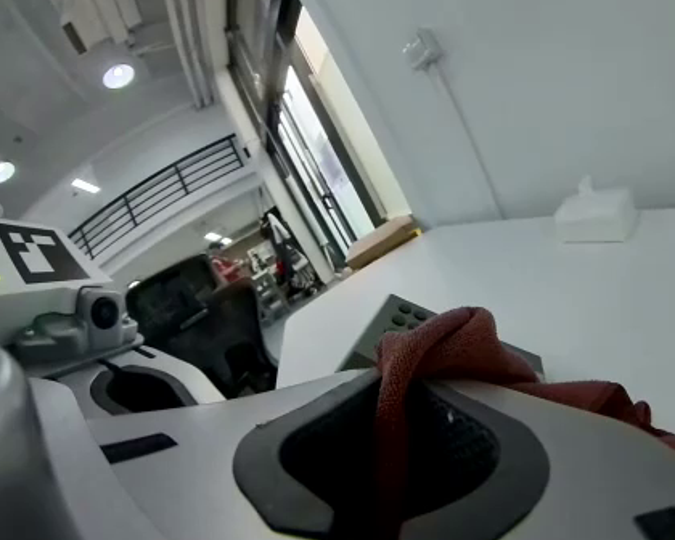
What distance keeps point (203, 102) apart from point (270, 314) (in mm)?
4699

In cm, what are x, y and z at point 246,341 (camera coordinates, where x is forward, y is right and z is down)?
(92.5, -35.0, 27.1)

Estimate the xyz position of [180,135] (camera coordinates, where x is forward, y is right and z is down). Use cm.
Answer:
(448.6, -342.6, -269.6)

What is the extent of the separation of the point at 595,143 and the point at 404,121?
558 millimetres

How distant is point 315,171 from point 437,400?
8.567ft

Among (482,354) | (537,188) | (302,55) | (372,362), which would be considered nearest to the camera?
(482,354)

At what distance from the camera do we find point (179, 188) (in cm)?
453.7

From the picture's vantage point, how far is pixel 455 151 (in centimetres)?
56.5

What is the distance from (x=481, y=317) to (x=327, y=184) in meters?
2.493

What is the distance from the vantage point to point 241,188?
14.919 feet

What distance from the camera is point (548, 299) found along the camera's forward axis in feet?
0.676

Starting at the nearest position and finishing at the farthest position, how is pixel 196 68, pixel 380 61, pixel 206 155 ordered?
1. pixel 380 61
2. pixel 196 68
3. pixel 206 155

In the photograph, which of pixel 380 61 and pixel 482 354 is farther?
pixel 380 61

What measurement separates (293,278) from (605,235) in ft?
13.081

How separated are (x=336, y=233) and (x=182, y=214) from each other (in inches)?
129.76

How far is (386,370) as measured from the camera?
0.093m

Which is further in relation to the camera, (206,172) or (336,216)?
(206,172)

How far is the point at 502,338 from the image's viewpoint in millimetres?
213

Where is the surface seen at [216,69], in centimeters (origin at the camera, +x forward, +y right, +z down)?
(365.5, -246.8, -360.3)

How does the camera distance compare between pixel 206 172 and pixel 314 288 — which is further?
pixel 206 172

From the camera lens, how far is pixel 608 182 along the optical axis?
25.0 centimetres

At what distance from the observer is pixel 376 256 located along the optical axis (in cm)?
87.7

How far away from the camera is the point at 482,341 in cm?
9.0
